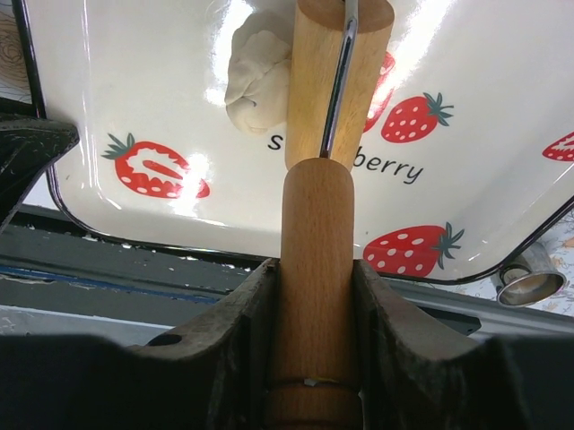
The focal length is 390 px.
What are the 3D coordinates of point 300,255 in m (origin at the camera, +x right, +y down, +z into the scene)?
(0.005, 0.014, 0.130)

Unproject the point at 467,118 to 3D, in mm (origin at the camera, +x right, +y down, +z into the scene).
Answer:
(113, -60, 234)

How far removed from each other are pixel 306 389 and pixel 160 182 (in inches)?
7.65

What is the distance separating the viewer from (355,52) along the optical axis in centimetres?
15.8

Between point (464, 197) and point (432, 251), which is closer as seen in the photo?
point (464, 197)

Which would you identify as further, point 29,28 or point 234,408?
point 29,28

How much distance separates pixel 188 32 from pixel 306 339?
0.158 meters

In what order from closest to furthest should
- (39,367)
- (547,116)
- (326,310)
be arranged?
1. (39,367)
2. (326,310)
3. (547,116)

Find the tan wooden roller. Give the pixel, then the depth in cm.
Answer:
(317, 224), 13.7 cm

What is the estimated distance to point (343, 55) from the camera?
0.154 meters

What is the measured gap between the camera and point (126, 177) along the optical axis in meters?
0.259

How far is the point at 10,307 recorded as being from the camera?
0.370 meters

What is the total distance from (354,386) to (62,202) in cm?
22.7

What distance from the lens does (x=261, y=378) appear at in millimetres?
114

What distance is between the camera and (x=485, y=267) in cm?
33.7

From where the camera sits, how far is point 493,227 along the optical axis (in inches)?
12.25

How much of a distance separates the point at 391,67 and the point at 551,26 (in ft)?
0.280

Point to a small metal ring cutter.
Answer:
(527,279)

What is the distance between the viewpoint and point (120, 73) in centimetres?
20.7
